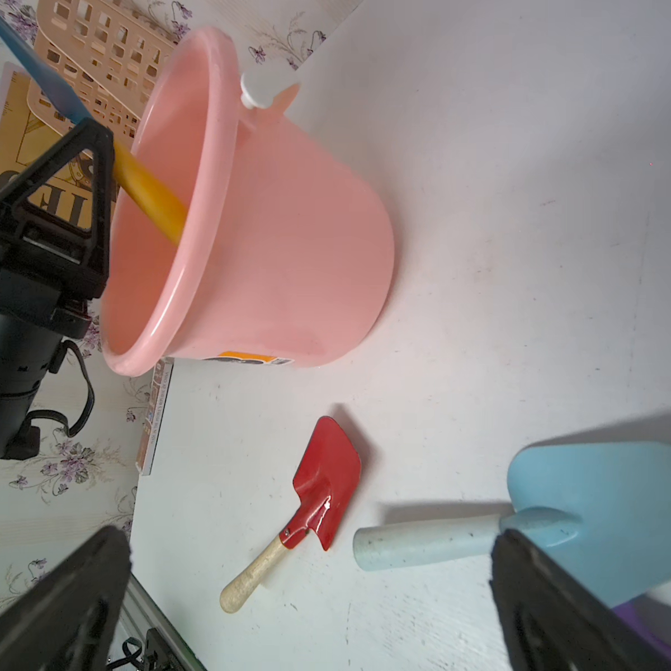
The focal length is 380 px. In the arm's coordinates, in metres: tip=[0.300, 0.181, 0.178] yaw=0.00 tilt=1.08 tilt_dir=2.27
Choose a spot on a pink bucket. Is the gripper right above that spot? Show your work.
Pink bucket: pixel (269, 287)
Spot straight below the gripper: (552, 500)
Offset right in the picture ≈ -0.099 m
Offset up in the picture ≈ 0.112 m
Picture right, in the arm's axes = (cos(yaw), sin(yaw)) = (cos(0.00), sin(0.00)) = (1.000, 0.000)
Picture up, in the arm's axes = (-sin(yaw), cos(yaw)) = (0.000, 1.000)
Move = offset right * picture right + offset up * picture up = -0.099 * (1.000, 0.000) + 0.112 * (0.000, 1.000) = (-0.099, 0.112) m
Goal = tip + move = (0.300, 0.181) + (-0.099, 0.112) = (0.201, 0.293) m
Distance to move = sqrt((-0.099)^2 + 0.112^2) = 0.149 m
Lined up (within 0.02 m)? 0.149 >= 0.02, so no
